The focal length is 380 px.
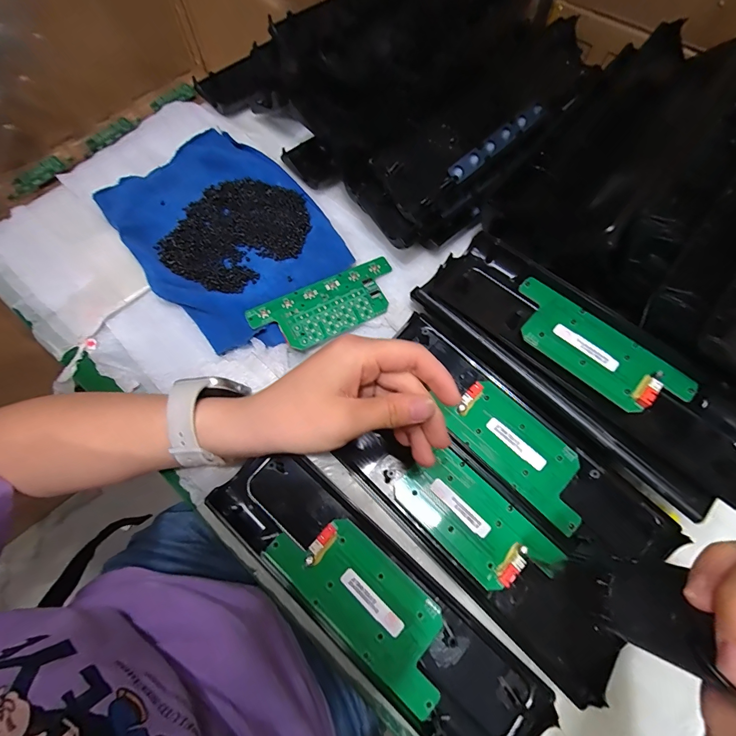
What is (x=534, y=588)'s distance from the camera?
0.841ft

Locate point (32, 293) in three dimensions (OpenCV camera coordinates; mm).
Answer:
(-306, -68, 349)

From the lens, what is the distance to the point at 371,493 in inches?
11.24

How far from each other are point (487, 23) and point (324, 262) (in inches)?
9.94

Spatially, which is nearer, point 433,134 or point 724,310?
point 724,310

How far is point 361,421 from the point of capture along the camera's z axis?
0.222 metres

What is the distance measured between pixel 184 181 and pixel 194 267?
11.4 centimetres

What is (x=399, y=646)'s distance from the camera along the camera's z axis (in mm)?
242

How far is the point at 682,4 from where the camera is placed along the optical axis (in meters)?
0.643

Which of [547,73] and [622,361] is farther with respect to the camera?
[547,73]

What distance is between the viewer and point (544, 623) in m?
0.251

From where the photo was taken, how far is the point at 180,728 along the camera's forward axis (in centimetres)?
22.6

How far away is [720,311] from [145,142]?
1.758 ft

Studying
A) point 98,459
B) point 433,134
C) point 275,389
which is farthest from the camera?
point 433,134

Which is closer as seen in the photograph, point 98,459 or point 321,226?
point 98,459

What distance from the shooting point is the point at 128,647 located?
266mm

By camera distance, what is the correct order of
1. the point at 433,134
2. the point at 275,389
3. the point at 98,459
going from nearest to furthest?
the point at 275,389 < the point at 98,459 < the point at 433,134

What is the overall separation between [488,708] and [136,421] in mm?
286

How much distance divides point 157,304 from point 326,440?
22.7 cm

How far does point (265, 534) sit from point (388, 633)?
0.338 ft

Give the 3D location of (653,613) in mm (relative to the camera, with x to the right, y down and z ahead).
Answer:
(105, 90, 141)

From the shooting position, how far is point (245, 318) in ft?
1.074

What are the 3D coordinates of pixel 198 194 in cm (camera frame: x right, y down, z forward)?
(-16.9, -17.3, 38.2)
